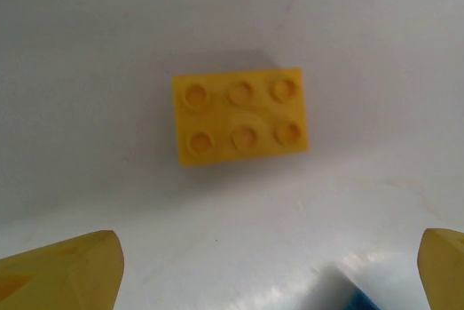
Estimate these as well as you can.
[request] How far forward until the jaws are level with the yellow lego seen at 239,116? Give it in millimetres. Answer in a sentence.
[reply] In the pointing direction, the distance still to close between the jaws and the yellow lego seen at 239,116 is 43 mm.
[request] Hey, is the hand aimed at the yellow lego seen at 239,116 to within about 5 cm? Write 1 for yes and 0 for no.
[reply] 1
